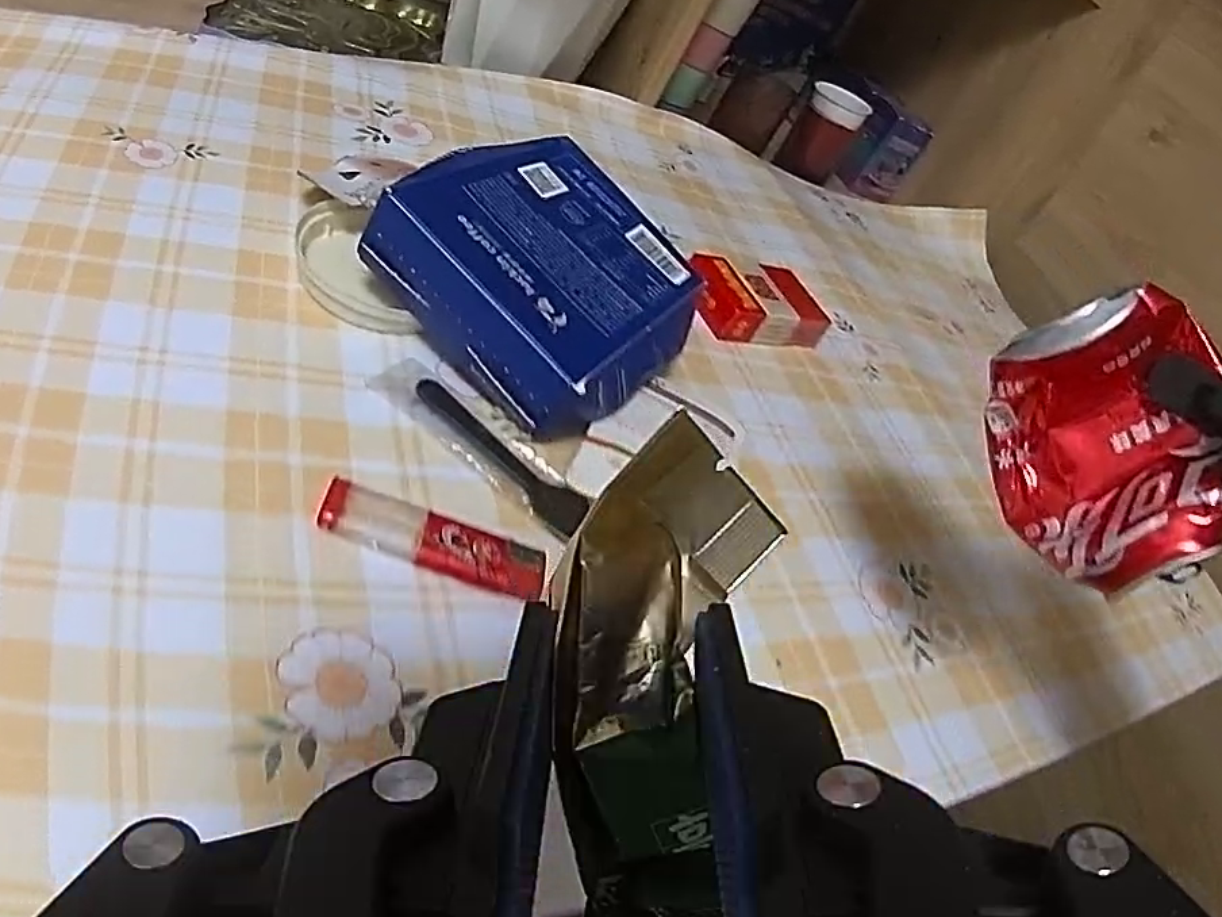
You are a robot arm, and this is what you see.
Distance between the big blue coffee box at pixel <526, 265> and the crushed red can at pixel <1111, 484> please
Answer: roughly 0.247 m
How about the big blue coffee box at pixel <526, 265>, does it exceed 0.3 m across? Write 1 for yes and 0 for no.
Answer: 0
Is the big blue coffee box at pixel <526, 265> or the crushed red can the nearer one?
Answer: the crushed red can
